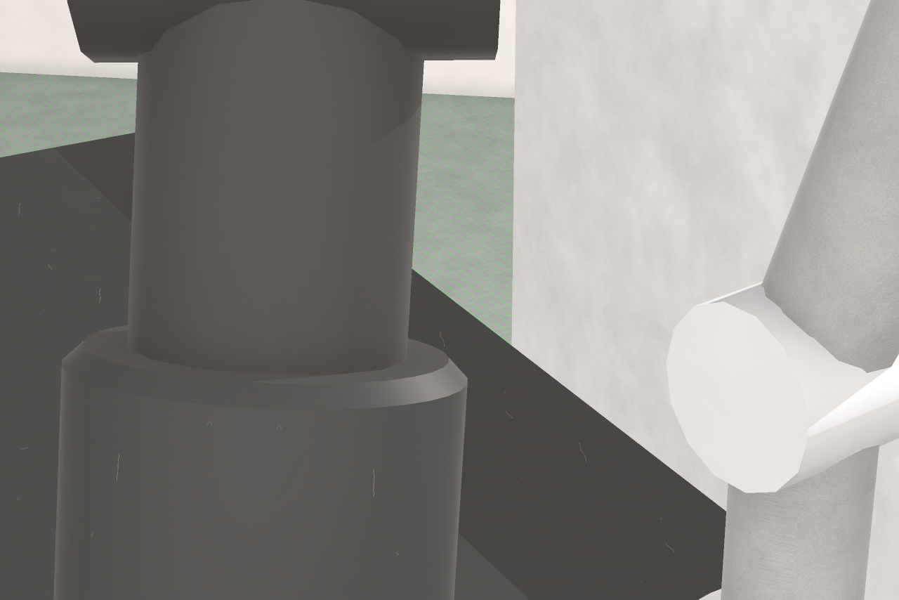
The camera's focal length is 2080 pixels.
Prompt: Depth-wise, which is further back, pixel column 301, row 417 or pixel column 873, row 553?
Response: Pixel column 873, row 553

Prompt: Estimate the camera's range to pixel column 591, row 483.
Response: 3.9 ft

Prompt: Where along the depth axis is pixel column 803, row 520, counting from the camera?
Response: 3.0 ft

Prompt: What's the range from the camera to pixel column 555, row 70?
Response: 5.9 ft

Prompt: How far away from the viewer does pixel column 750, row 64 sit?
Response: 5.0 ft

